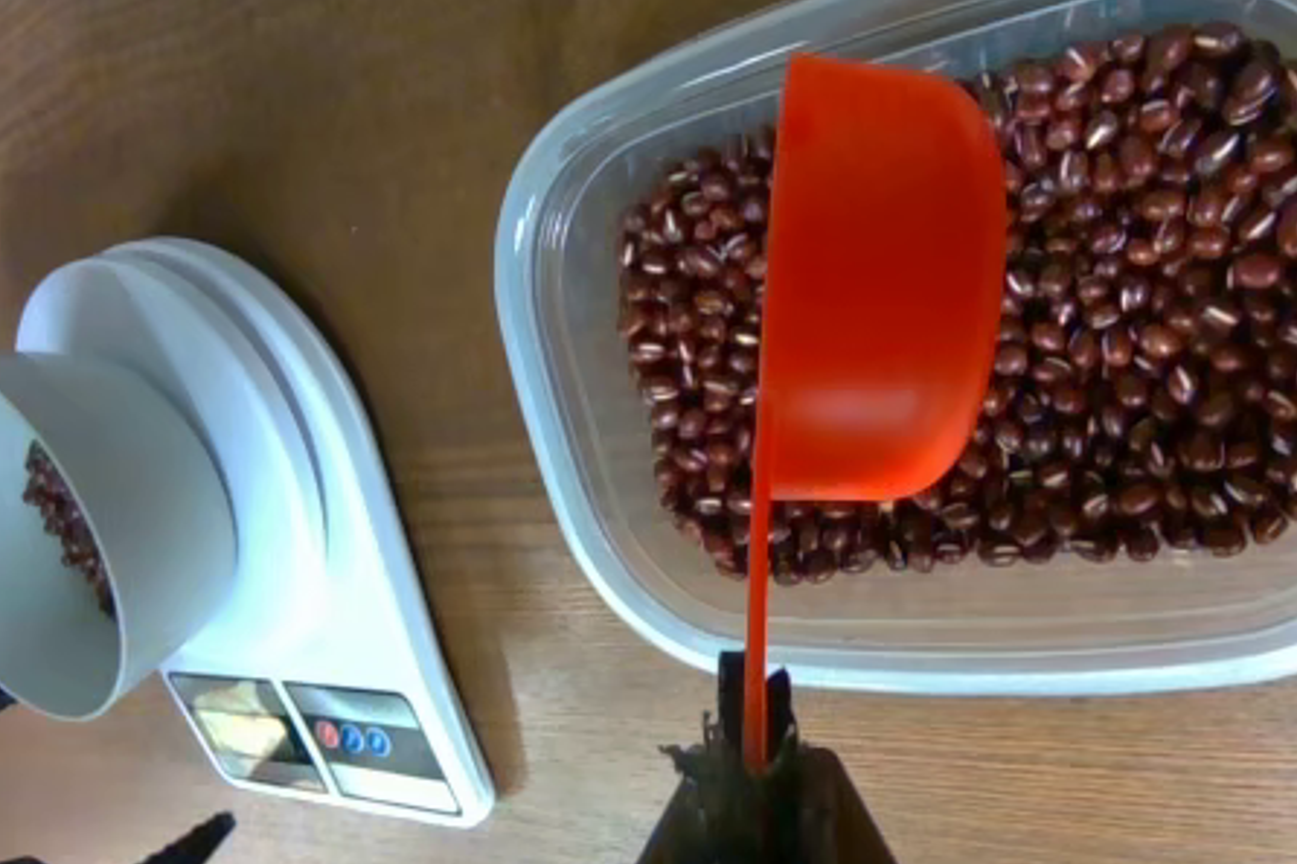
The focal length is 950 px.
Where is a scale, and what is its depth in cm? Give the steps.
Position in the image: (315, 699)
Endpoints: (131, 244), (383, 813)
Span in the image = sqrt((383 - 131)**2 + (813 - 244)**2) = 622 px
Physical span ~ 22.2 cm
Depth = focal length * physical span / span in the image = 950 * 22.2 / 622 = 33.9 cm
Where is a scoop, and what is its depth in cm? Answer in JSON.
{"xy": [885, 245], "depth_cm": 9.6}
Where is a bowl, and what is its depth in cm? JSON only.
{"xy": [88, 661], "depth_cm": 31.9}
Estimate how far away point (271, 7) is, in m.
0.286
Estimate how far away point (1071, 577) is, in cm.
17.6
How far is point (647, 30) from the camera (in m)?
0.236
